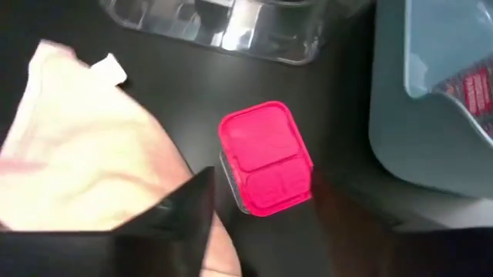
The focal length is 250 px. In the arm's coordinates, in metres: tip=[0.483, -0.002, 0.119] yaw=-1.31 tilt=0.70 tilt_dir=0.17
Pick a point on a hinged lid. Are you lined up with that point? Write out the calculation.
Hinged lid: at (265, 157)
Spot straight below the gripper: (259, 188)
Error right in the picture ~ 0.004 m
Error up in the picture ~ 0.019 m
Picture right, in the arm's axes = (cos(yaw), sin(yaw)) = (cos(-1.31), sin(-1.31)) = (0.258, -0.966)
Picture up, in the arm's axes = (-sin(yaw), cos(yaw)) = (0.966, 0.258)
Move = error right * picture right + error up * picture up = 0.004 * (0.258, -0.966) + 0.019 * (0.966, 0.258) = (0.019, 0.001) m
Goal = tip + move = (0.483, -0.002) + (0.019, 0.001) = (0.502, -0.001) m
Distance to move = sqrt(0.019**2 + 0.001**2) = 0.019 m
Lined up (within 0.02 m)? 0.019 < 0.02, so yes
